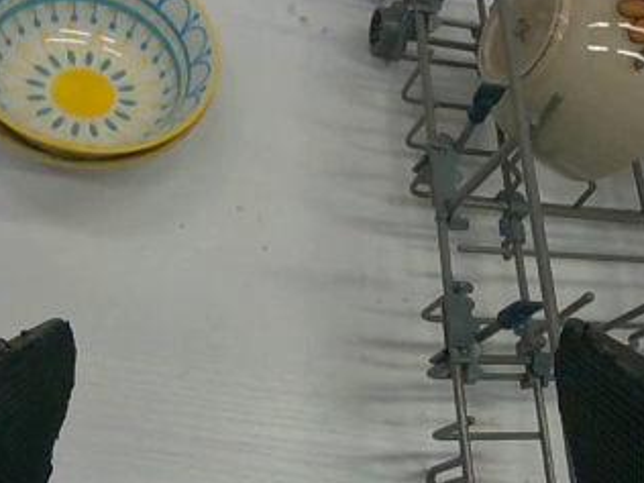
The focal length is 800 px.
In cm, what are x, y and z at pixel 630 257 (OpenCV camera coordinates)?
(18.6, 1.0, 47.1)

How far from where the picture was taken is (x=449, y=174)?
1.272 ft

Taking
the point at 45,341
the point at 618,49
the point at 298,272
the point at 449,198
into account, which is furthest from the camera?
the point at 298,272

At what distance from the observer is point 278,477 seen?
0.381 metres

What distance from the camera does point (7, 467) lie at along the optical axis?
121 millimetres

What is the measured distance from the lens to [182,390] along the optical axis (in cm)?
38.5

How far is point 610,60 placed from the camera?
350mm

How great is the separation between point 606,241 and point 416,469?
18.5 centimetres

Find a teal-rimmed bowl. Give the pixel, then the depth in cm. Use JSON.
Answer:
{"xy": [82, 49], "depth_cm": 41.1}

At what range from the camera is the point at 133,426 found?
0.373 m

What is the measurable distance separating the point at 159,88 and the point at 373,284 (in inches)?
5.97

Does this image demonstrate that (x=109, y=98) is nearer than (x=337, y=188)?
Yes

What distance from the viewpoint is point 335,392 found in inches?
15.88

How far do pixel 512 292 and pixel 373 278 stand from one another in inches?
3.25

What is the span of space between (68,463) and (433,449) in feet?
0.581

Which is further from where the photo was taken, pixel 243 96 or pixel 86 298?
pixel 243 96

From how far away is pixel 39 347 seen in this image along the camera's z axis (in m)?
0.135

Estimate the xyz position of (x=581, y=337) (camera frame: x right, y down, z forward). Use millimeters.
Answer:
(44, 16, 133)
